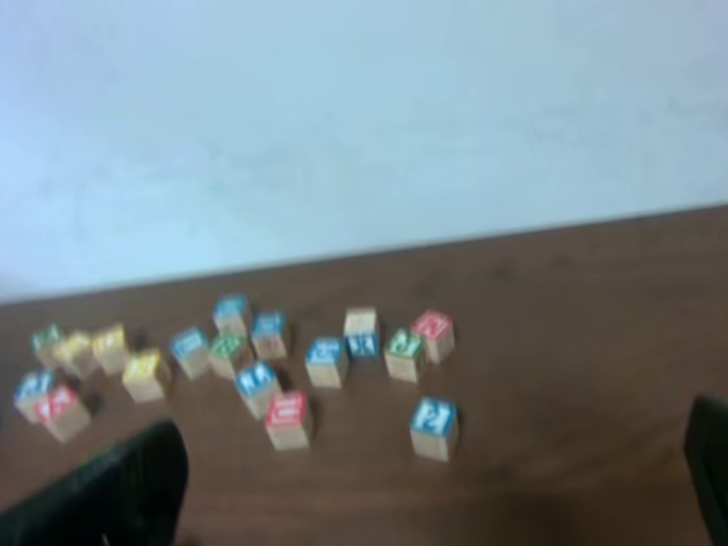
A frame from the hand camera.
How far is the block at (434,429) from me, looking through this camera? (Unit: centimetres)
37.4 centimetres.
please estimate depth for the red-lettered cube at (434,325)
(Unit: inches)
18.5 inches.
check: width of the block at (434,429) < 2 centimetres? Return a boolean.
False
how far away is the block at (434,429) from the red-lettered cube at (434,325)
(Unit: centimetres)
11.8 centimetres.
